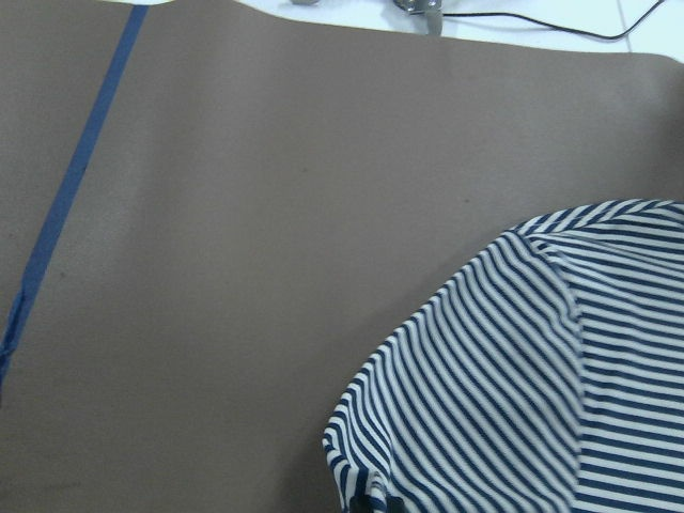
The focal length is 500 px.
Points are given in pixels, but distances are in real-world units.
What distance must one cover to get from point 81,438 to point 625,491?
0.249 metres

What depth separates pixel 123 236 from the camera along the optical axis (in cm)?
26.8

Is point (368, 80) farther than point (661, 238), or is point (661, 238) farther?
point (368, 80)

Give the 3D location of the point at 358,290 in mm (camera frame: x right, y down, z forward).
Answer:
(9, 16, 265)

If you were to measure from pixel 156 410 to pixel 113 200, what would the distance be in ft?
0.396

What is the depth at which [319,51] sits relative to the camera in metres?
0.339

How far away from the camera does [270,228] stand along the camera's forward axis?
0.909 ft

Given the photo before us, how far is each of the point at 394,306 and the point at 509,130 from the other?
14.5 centimetres

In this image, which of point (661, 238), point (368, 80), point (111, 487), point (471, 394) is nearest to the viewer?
point (111, 487)

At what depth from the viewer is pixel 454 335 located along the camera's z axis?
0.257 metres

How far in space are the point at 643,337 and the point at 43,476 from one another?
0.977 ft

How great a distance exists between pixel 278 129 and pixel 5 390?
199mm

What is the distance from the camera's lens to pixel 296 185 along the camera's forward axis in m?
0.291

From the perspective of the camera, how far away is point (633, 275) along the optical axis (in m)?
0.278

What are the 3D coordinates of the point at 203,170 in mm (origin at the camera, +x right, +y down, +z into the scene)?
(-81, -52, 291)

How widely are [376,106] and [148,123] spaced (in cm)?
14.3

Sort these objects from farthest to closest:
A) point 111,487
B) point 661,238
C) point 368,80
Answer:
point 368,80 > point 661,238 > point 111,487

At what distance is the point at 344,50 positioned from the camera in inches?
13.43

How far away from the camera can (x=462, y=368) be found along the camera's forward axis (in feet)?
0.816

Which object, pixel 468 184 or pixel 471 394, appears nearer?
pixel 471 394

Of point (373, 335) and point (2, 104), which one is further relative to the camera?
point (2, 104)

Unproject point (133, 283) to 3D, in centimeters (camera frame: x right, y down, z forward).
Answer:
(-10.8, 1.3, 25.7)

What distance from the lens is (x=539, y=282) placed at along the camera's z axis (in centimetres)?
26.7
